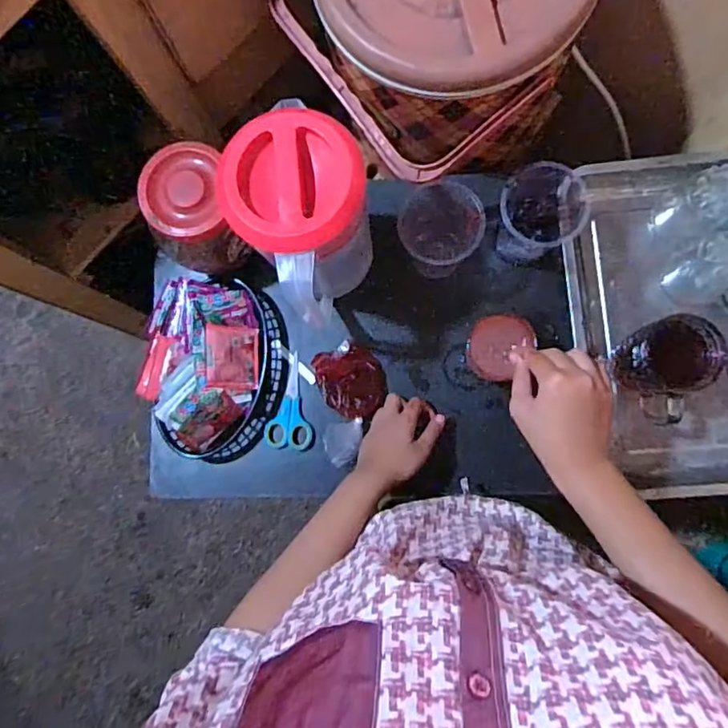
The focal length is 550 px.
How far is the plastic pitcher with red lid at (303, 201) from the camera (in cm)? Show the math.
Edges: (302, 105), (303, 320)
Real size ≈ 22.7 cm
Apparent size = √((303 − 302)² + (320 − 105)²) = 215 px
Distance from the camera = focal length × real size ÷ apparent size = 550 × 22.7 ÷ 215 = 58.1 cm
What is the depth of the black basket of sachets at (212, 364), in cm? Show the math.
Edges: (212, 279), (212, 464)
Real size ≈ 22.1 cm
Apparent size = 464 − 279 = 185 px
Distance from the camera = focal length × real size ÷ apparent size = 550 × 22.1 ÷ 185 = 65.7 cm
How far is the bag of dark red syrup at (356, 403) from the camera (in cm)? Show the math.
Edges: (333, 350), (351, 464)
Real size ≈ 13.8 cm
Apparent size = √((351 − 333)² + (464 − 350)²) = 115 px
Distance from the camera = focal length × real size ÷ apparent size = 550 × 13.8 ÷ 115 = 66.0 cm
